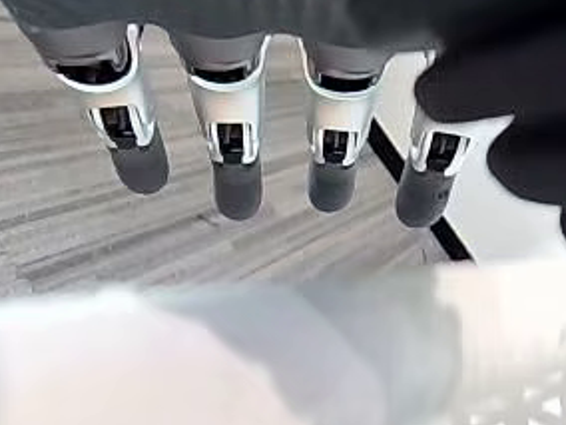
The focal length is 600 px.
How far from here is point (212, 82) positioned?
14.4 centimetres

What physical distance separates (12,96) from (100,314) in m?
0.79

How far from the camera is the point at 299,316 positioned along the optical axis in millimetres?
92

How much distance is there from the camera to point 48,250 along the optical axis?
2.302ft

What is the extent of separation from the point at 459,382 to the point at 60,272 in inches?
25.83

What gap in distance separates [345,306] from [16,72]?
829mm

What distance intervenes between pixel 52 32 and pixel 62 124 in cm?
76.2

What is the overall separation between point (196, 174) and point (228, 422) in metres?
0.84

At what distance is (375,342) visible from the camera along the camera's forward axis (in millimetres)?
89

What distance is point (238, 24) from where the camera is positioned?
0.09 m

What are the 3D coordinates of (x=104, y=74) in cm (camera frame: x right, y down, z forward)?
(-3.7, -2.8, 13.4)

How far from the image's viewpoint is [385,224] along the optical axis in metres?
1.16

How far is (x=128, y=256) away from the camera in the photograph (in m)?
0.76

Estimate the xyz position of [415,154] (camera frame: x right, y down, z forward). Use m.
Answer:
(0.032, -0.014, 0.146)

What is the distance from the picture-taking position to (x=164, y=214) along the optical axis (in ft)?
2.72

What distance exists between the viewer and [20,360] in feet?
0.24

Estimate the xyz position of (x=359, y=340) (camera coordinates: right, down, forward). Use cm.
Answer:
(1.1, 1.9, 8.8)
